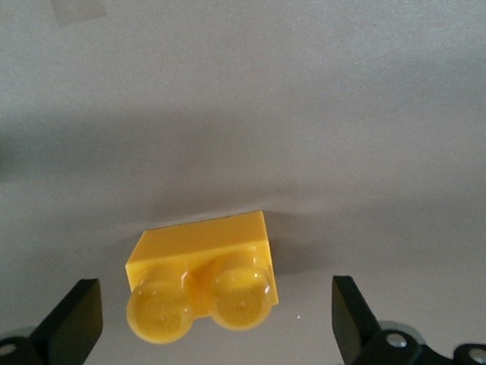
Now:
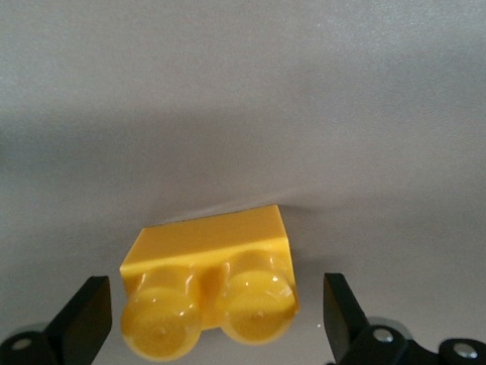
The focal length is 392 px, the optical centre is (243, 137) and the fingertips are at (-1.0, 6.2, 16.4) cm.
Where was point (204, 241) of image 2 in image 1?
[197, 242]
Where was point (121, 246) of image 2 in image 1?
[125, 246]
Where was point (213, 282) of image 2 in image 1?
[204, 277]
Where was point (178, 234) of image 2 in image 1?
[176, 236]
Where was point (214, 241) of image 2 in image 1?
[206, 242]
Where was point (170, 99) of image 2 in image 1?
[168, 117]
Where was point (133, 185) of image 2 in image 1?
[136, 192]
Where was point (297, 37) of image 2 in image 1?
[280, 66]
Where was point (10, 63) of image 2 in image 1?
[29, 85]
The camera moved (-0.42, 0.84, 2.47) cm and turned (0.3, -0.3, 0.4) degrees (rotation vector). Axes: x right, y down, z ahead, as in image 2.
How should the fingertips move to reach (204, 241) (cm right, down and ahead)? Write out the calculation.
Match in image 1: (197, 242)
Lens distortion: small
Corrected for the turn = (197, 242) rotated by (-0.3, 0.3, -0.4) degrees = (200, 244)
Disparity in x = 200 - 204 = -4 px, too small to triangulate
Depth by eye ≈ 15.2 cm
Right of the camera = (x - centre x) × depth / focal length = (204 - 243) × 15.2 / 392 = -1.5 cm
Down from the camera = (y - centre y) × depth / focal length = (241 - 137) × 15.2 / 392 = 4.0 cm
Offset = (right, down, depth) - fingertips = (-1.5, 4.0, 15.2) - (-1.0, 6.2, 16.4) = (-0.5, -2.2, -1.2) cm
Is that point where the fingertips would close? no
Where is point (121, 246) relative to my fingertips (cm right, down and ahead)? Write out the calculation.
Match in image 1: (125, 246)
Lens distortion: small
Corrected for the turn = (125, 246) rotated by (-0.3, 0.3, -0.4) degrees = (128, 249)
Disparity in x = 128 - 121 = 7 px, too small to triangulate
Depth by eye ≈ 17.5 cm
Right of the camera = (x - centre x) × depth / focal length = (121 - 243) × 17.5 / 392 = -5.4 cm
Down from the camera = (y - centre y) × depth / focal length = (246 - 137) × 17.5 / 392 = 4.9 cm
Offset = (right, down, depth) - fingertips = (-5.4, 4.9, 17.5) - (-1.0, 6.2, 16.4) = (-4.4, -1.3, 1.1) cm
Is that point where the fingertips would close? maybe
